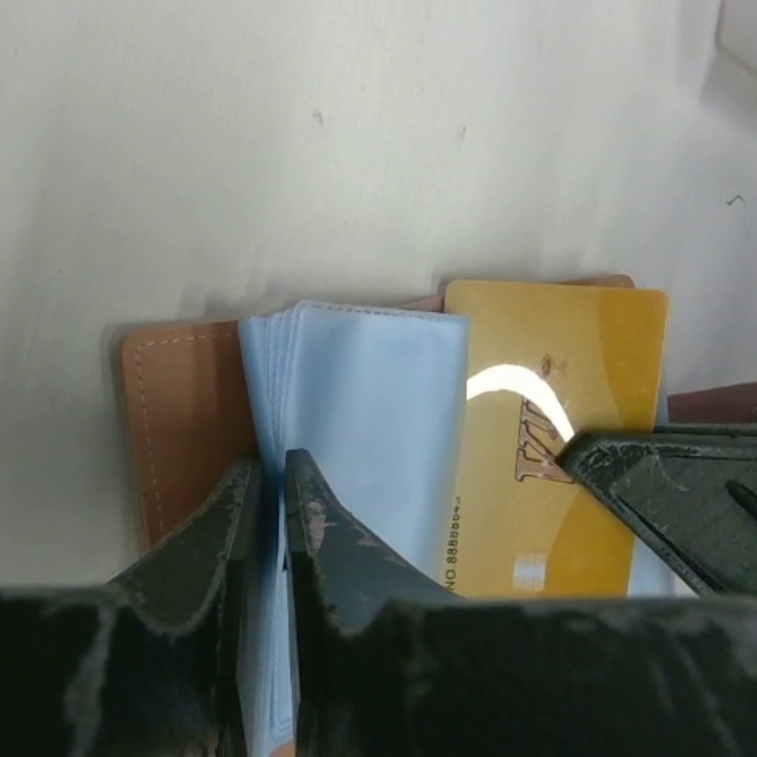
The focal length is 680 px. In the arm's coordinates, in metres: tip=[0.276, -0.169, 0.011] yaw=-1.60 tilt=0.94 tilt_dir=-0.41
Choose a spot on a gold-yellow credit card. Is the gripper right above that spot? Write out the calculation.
Gold-yellow credit card: at (565, 339)
Spot straight below the gripper: (259, 461)
Gap right in the image ~ 0.073 m
Gap up in the image ~ 0.027 m
Image right, in the arm's axes = (cos(yaw), sin(yaw)) = (cos(-1.60), sin(-1.60)) = (-0.029, -1.000)
Image up, in the arm's axes = (-sin(yaw), cos(yaw)) = (1.000, -0.029)
Move = gap right * image right + gap up * image up = 0.073 * (-0.029, -1.000) + 0.027 * (1.000, -0.029) = (0.025, -0.074) m
Target = tip + move = (0.276, -0.169) + (0.025, -0.074) = (0.301, -0.243) m
Length of the move = sqrt(0.025**2 + (-0.074)**2) = 0.078 m
Lined up (within 0.02 m)? 0.078 >= 0.02, so no
